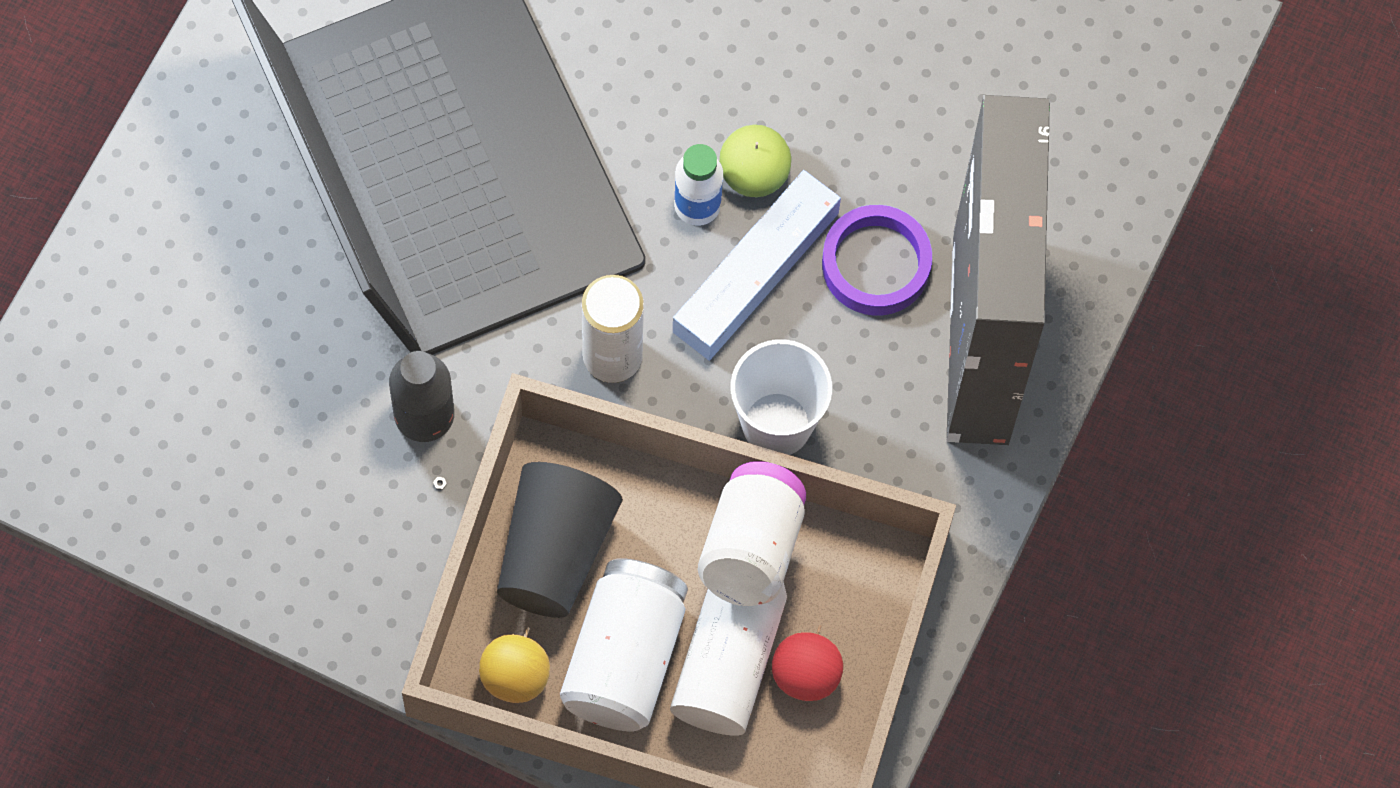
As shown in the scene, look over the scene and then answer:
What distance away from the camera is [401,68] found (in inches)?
141.02

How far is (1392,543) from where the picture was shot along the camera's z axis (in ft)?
14.054

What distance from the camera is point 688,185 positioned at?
136.91 inches

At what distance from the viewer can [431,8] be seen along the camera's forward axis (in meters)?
3.603

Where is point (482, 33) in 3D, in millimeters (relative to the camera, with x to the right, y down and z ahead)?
(-198, -328, 3595)

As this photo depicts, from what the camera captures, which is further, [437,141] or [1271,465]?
[1271,465]

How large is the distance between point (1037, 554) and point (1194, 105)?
31.71 inches

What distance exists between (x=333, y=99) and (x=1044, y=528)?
3.553 ft

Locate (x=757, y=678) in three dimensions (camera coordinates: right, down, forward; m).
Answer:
(0.049, 0.242, 3.357)

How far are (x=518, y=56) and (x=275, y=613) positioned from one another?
0.562 metres

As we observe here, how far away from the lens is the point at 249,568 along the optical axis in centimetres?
343.2

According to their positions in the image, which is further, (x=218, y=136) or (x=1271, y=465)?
(x=1271, y=465)

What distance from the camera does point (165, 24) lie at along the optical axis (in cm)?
446.0

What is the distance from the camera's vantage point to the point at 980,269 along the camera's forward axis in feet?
10.538

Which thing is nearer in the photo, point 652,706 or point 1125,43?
point 652,706

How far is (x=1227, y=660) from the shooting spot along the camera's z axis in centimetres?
423.5

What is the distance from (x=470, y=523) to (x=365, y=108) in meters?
0.430
